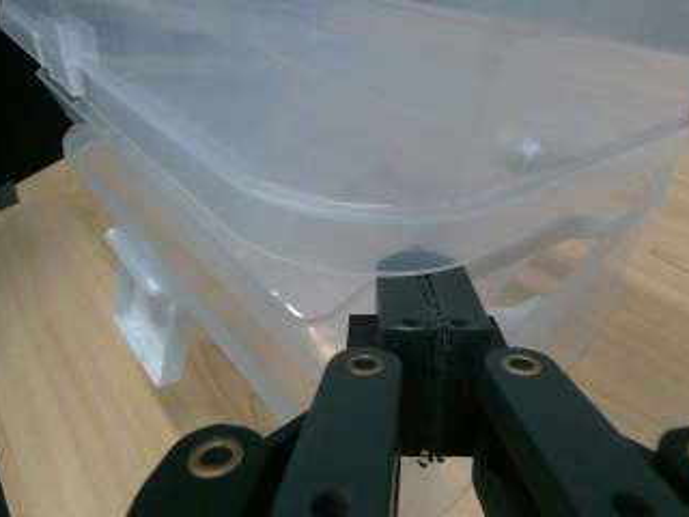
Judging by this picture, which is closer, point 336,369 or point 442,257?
point 336,369

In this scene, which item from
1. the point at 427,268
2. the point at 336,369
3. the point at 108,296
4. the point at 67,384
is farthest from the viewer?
the point at 108,296

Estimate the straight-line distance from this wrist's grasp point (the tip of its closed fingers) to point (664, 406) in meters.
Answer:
0.182

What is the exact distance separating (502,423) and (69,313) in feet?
1.212

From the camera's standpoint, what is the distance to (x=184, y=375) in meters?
0.294

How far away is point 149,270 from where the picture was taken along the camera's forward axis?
23.0cm

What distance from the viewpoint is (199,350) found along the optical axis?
0.305 m

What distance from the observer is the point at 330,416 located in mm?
62

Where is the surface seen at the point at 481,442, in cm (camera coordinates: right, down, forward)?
(2.3, 3.1, 7.8)

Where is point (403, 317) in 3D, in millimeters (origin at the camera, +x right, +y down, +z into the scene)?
(11, 11, 84)

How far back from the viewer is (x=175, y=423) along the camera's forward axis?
273 millimetres

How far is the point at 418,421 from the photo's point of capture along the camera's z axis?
0.083 meters

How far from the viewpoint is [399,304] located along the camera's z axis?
8.9 centimetres

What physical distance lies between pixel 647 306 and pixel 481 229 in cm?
19.8

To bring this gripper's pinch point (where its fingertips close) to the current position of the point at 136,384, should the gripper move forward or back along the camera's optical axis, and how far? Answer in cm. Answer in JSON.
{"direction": "forward", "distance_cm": 18.7}

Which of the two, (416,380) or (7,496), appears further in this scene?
(7,496)

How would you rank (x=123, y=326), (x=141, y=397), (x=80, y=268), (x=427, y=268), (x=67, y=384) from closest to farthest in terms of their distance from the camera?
(x=427, y=268), (x=123, y=326), (x=141, y=397), (x=67, y=384), (x=80, y=268)

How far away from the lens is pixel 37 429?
294 millimetres

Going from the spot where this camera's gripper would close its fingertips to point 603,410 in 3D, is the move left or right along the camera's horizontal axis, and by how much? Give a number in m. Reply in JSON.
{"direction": "right", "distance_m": 0.110}

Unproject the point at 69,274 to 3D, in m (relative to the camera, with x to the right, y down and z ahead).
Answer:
(-0.220, 0.013, 0.390)

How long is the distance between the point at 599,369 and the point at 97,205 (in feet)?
1.425

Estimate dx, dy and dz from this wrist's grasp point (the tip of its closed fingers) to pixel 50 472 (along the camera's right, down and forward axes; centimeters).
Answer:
(-18.0, 11.3, 16.0)

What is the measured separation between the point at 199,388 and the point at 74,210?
10.58 inches

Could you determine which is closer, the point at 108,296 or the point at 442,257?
the point at 442,257

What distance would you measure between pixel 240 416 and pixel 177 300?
8.5cm

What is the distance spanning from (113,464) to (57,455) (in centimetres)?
3.9

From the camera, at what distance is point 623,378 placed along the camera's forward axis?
0.743ft
